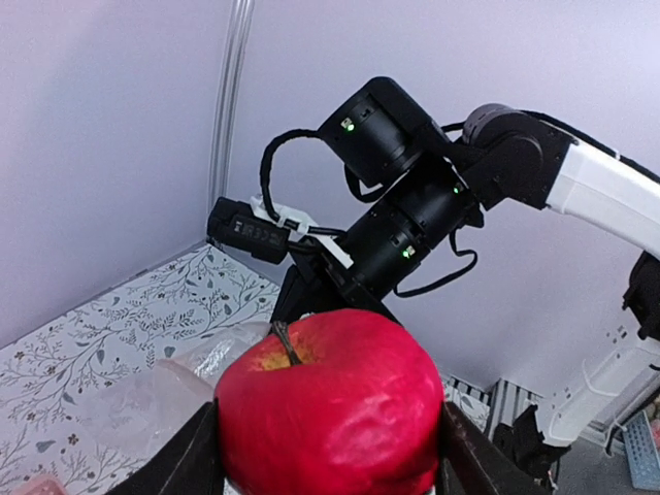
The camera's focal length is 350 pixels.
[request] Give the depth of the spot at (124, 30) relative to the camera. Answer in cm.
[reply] About 42.0 centimetres.
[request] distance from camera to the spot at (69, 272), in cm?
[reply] About 51.3 centimetres.
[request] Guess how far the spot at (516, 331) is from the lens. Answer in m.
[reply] About 0.569 metres.
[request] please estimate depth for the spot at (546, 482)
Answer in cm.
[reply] About 40.8 centimetres.
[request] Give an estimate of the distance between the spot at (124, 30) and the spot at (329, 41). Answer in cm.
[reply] About 35.1 centimetres.
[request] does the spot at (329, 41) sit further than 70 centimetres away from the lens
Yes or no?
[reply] No.
